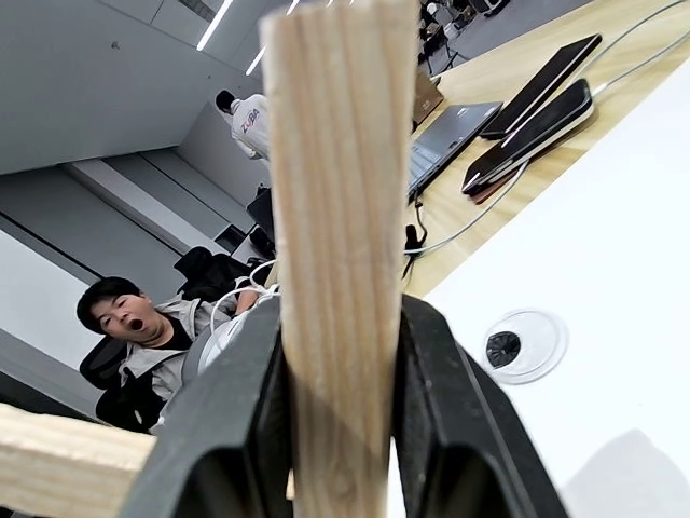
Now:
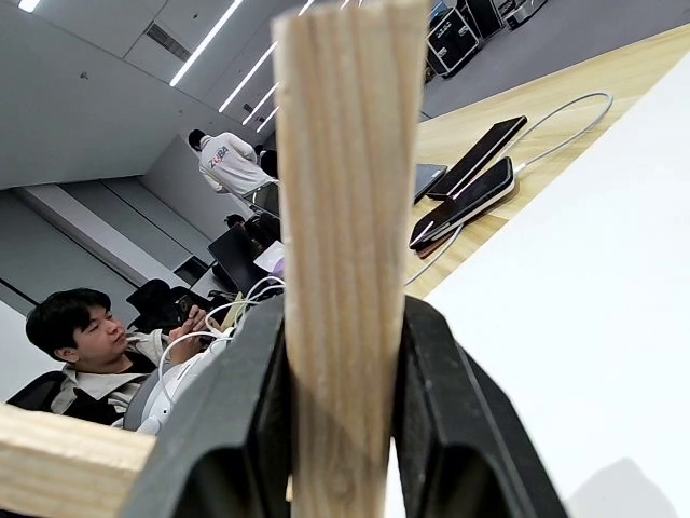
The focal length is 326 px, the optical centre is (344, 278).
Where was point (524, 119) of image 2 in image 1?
[598, 37]
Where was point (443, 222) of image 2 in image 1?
[504, 160]
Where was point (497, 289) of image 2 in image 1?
[579, 226]
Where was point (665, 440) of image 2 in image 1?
out of view
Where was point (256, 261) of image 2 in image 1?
hidden
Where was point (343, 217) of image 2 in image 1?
moved
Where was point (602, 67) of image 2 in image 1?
out of view
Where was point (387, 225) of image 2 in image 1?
moved
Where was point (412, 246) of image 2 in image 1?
[465, 192]
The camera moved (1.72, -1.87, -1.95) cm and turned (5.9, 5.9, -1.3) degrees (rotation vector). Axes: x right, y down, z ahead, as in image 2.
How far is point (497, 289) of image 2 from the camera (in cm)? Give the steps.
In image 1: (579, 226)
Lens distortion: small
With the camera's turn undone = (579, 226) rotated by (-5.9, -5.9, 1.3) degrees = (530, 267)
Disparity in x = 530 - 497 = 33 px
Pixels from centre = 530 - 344 = 186 px
Depth = (focal length · move right - pixels from centre · move ahead) / disparity = (326 · 1.72 - 186 · (-1.95)) / 33 = (560.72 - (-362.7)) / 33 = 923.42 / 33 = 28.0 cm
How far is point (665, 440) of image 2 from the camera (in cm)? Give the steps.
In image 1: out of view, so can't triangulate
Depth ≈ 14.0 cm
